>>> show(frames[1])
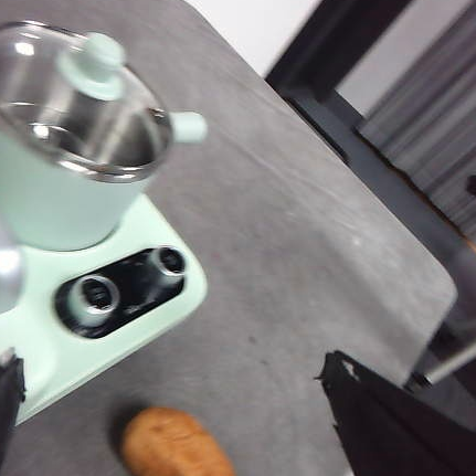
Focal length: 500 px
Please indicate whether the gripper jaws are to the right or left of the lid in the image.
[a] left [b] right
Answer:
[b] right
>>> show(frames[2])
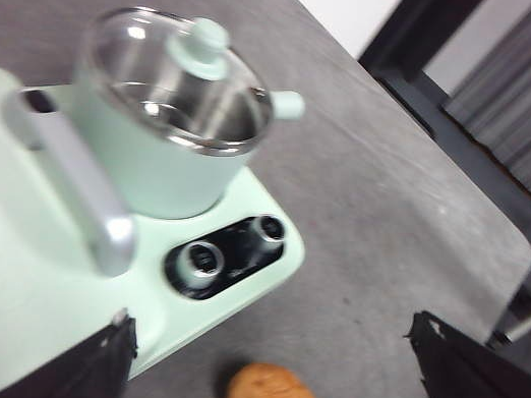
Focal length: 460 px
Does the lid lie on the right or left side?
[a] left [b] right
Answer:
[a] left
